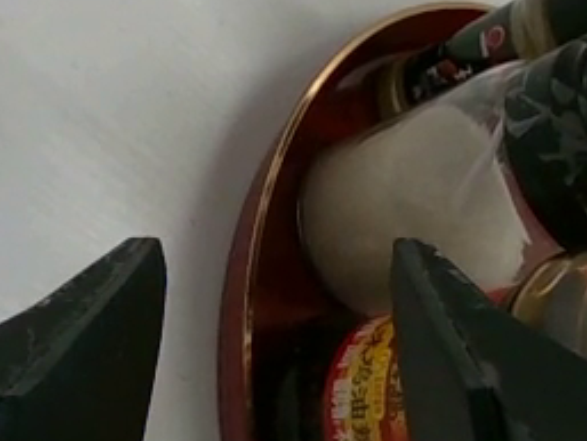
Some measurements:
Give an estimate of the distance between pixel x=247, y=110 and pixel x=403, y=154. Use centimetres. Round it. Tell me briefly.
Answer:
Around 6 cm, point to point.
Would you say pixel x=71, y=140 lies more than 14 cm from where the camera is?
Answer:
yep
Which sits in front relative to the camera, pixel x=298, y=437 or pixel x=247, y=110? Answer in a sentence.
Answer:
Pixel x=298, y=437 is nearer the lens.
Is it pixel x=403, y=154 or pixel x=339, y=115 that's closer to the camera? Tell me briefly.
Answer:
Going with pixel x=403, y=154.
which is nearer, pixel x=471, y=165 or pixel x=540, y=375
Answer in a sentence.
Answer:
That's pixel x=540, y=375.
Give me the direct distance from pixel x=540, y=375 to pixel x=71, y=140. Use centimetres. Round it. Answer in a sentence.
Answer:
The distance is about 19 cm.
